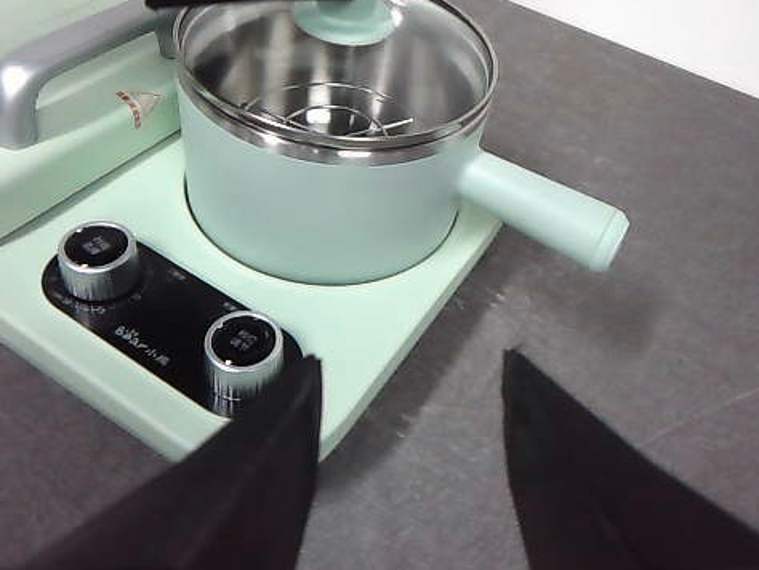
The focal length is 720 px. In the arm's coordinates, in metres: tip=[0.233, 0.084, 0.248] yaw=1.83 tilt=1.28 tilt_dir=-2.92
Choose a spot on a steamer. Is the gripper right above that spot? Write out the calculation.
Steamer: at (325, 199)
Where the gripper would land: below the image
Gap right in the image ≈ -0.027 m
Gap up in the image ≈ 0.177 m
Image right, in the arm's axes = (cos(yaw), sin(yaw)) = (cos(1.83), sin(1.83)) = (-0.256, 0.967)
Image up, in the arm's axes = (-sin(yaw), cos(yaw)) = (-0.967, -0.256)
Move = gap right × image right + gap up × image up = -0.027 × (-0.256, 0.967) + 0.177 × (-0.967, -0.256) = (-0.164, -0.071) m
Goal = tip + move = (0.233, 0.084) + (-0.164, -0.071) = (0.069, 0.013) m
Distance to move = √((-0.164)² + (-0.071)²) = 0.179 m
Lined up (within 0.02 m)? 0.179 ≥ 0.02, so no
